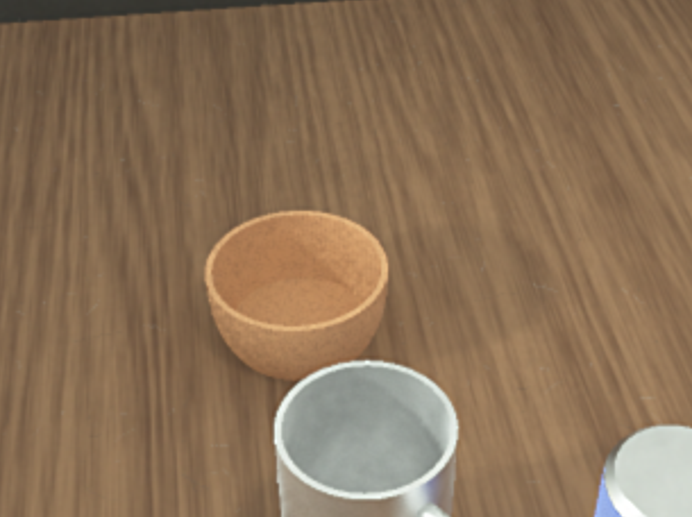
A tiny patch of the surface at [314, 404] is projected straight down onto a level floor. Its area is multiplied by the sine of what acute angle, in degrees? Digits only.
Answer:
0
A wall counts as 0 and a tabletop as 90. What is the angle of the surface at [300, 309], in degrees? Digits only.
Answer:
90
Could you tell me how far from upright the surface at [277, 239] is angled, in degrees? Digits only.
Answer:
5
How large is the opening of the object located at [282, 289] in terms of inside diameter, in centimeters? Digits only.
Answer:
10.1
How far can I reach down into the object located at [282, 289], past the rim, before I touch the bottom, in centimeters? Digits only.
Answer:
4.6
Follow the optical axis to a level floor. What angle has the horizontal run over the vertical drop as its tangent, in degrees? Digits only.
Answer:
49
